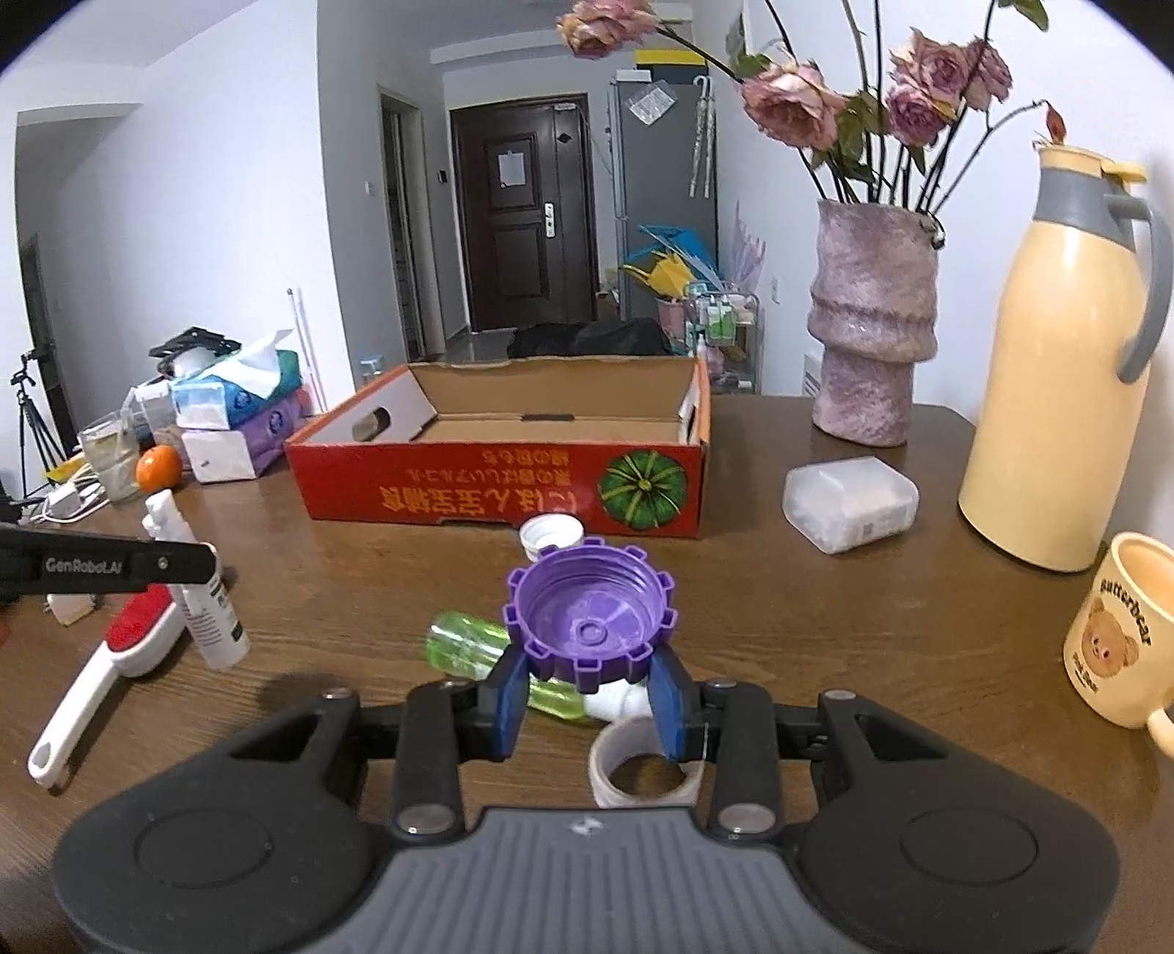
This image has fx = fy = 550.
the depth move for the pinkish vase to reach the purple screw cap at (x=588, y=614), relative to the camera, is closer
The purple screw cap at (x=588, y=614) is placed, relative to the white spray bottle, to the right in this shot.
Vertical direction in the photo, the pinkish vase to the white spray bottle: down.
